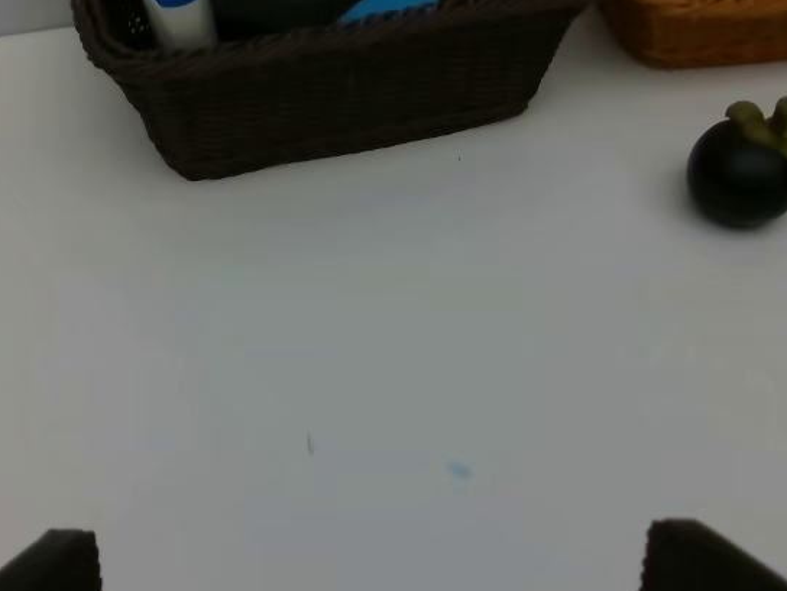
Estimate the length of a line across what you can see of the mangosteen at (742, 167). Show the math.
Physical size ≈ 6.8 cm
Edge pixels: (742, 102), (742, 228)
Apparent size = 228 - 102 = 126 px
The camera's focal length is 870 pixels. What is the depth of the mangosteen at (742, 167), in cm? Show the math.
Distance = focal length · physical size / apparent size = 870 · 6.8 / 126 = 47.0 cm
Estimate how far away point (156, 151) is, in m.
0.54
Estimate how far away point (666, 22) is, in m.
0.54
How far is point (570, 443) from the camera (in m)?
0.42
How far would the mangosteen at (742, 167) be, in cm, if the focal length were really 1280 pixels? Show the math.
Distance = focal length · physical size / apparent size = 1280 · 6.8 / 126 = 69.1 cm
